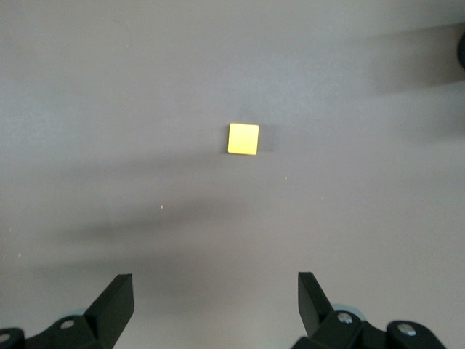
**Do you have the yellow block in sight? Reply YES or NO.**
YES

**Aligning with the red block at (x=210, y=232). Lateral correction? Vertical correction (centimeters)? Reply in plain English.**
I can't find the red block in this picture.

